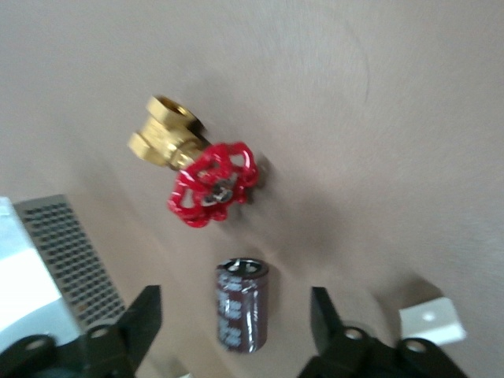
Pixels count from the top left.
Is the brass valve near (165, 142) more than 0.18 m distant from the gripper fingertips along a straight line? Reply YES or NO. NO
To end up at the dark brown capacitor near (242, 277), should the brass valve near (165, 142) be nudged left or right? right
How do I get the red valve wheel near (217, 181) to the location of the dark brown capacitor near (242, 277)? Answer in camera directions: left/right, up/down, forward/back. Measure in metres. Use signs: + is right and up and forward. [0.011, -0.051, 0.018]
